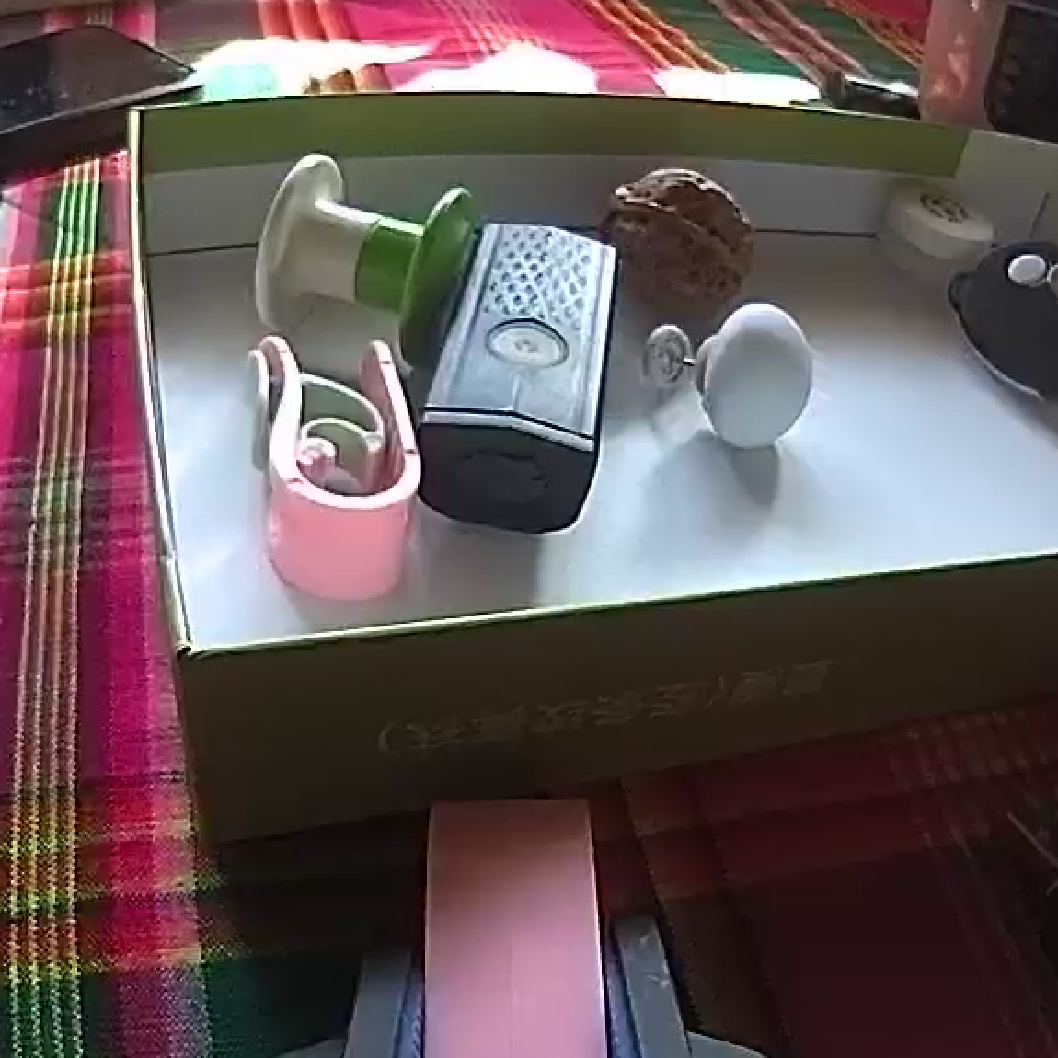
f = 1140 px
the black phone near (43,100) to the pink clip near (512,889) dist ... 249 mm
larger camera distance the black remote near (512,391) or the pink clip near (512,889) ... The black remote
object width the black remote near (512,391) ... 26 mm
